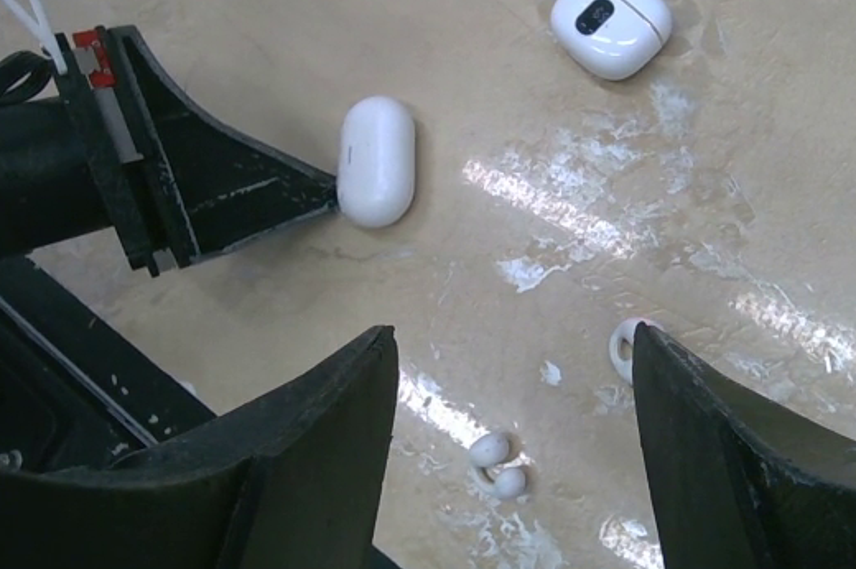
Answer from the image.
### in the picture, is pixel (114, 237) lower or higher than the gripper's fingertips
higher

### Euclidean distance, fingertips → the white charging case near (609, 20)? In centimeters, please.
18.8

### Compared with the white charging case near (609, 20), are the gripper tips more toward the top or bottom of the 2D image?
bottom

